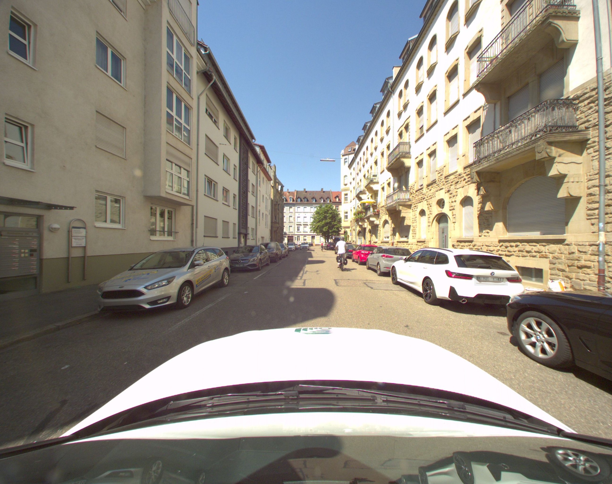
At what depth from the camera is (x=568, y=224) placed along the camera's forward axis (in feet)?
22.4

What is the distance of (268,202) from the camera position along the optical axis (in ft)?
133

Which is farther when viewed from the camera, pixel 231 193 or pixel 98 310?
pixel 231 193

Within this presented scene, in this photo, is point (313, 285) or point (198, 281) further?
point (313, 285)

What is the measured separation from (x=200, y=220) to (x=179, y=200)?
3851 millimetres

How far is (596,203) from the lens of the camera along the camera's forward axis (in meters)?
6.11

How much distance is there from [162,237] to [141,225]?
5.24ft

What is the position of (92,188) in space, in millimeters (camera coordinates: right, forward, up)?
(-7466, 7845, 1754)

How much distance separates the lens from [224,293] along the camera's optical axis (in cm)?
699

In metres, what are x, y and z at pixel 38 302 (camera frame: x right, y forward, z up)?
(-6.82, 5.75, -1.53)

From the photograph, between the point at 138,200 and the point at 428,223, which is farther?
the point at 428,223

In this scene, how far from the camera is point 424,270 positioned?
6.30m

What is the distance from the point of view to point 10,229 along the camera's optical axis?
19.2 ft

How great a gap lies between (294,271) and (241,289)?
510cm

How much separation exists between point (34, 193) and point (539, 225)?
15580 millimetres

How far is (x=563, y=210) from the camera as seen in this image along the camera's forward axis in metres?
7.00

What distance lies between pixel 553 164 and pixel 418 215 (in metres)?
9.72

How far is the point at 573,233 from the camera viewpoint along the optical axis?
263 inches

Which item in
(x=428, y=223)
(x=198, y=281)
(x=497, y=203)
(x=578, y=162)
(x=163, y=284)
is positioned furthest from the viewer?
(x=428, y=223)

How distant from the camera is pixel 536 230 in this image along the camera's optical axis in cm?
803

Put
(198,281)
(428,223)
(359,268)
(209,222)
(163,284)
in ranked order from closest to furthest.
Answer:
(163,284), (198,281), (359,268), (428,223), (209,222)

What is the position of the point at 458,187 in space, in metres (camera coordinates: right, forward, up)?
(7.67, 11.83, 2.73)

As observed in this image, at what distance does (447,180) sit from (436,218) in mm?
2327
